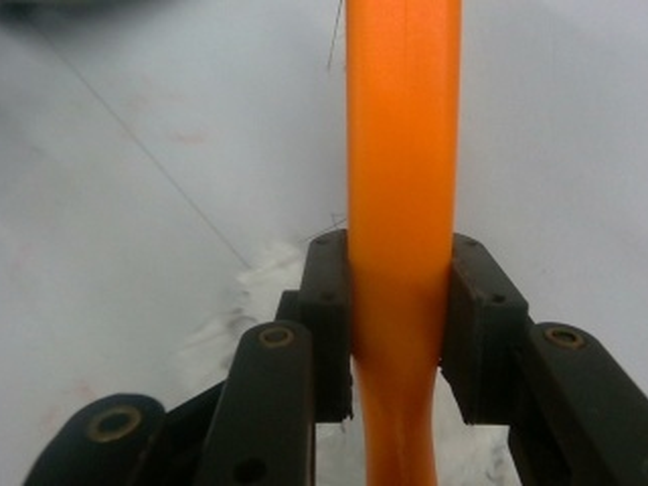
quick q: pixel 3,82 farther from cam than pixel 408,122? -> Yes.
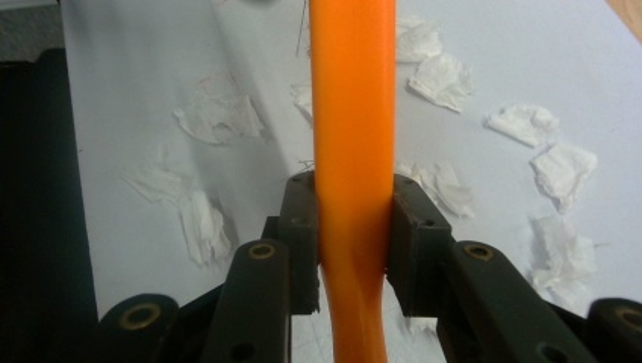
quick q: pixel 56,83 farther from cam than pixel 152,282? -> Yes.
